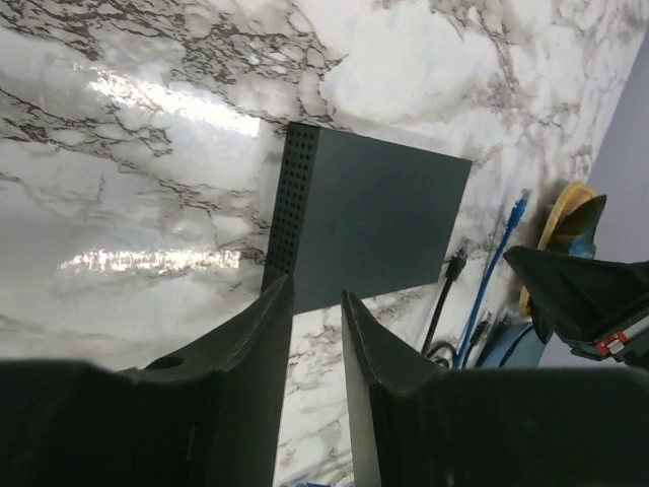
[request] For the spot at (608, 58) and the spot at (548, 107), which is farther from the camera?
[reply] The spot at (608, 58) sits farther back.
[request] Distance, the spot at (363, 209) to the spot at (411, 366)? Give it in centimeters.
[reply] That's roughly 15.6 centimeters.
[request] How far from the camera would you say the spot at (363, 209) is? Give it in centimeters.
[reply] That's 22.6 centimeters.
[request] depth of the spot at (583, 286)
Give it in centimeters.
[reply] The depth is 29.0 centimeters.
[request] does the spot at (583, 332) exceed 40 centimeters in distance from the camera
[reply] no
